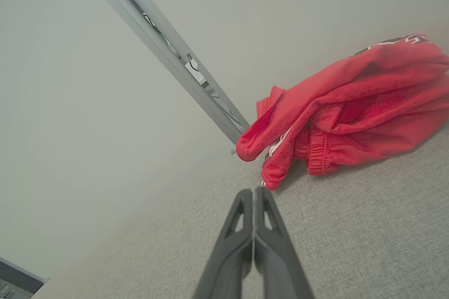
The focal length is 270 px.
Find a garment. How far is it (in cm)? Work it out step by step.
Pixel: (357, 114)
Edge pixels: (242, 159), (446, 74)
Apparent size = sqrt((446 - 242)**2 + (159 - 74)**2) = 221 px
Actual size ~ 19.5 cm
Distance from the camera = focal length * actual size / apparent size = 270 * 19.5 / 221 = 23.8 cm
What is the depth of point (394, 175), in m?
0.22
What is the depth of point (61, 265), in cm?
98.1
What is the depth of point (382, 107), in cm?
22.2
